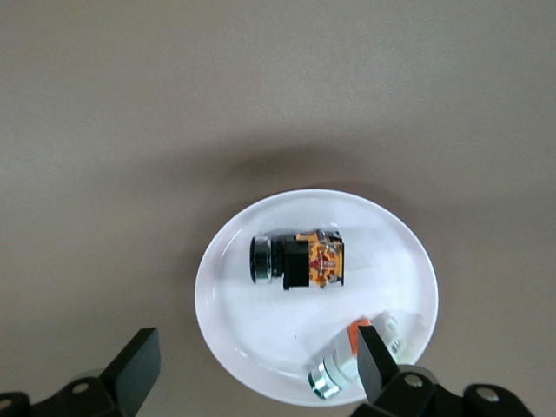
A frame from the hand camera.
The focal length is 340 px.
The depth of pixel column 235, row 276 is 10.8 inches.
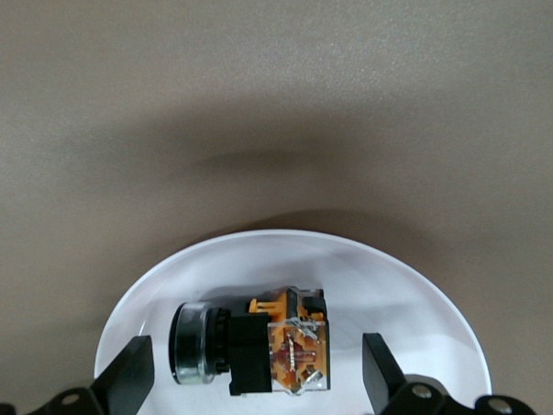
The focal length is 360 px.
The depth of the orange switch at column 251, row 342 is 5.8 inches.
